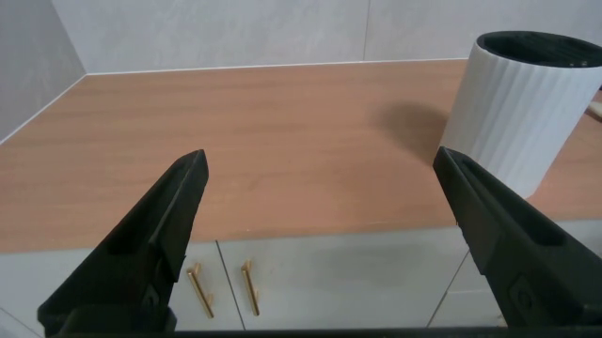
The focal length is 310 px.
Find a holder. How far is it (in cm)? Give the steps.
Location: (522, 107)
Opposite edges: (467, 64), (573, 129)
Apparent span = sqrt((573 - 467)^2 + (129 - 64)^2) = 124 px
Physical span: about 14.1 cm
Depth = focal length * physical span / apparent span = 310 * 14.1 / 124 = 35.2 cm
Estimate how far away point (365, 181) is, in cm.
47.3
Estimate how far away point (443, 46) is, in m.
0.84
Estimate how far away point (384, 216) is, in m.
0.42
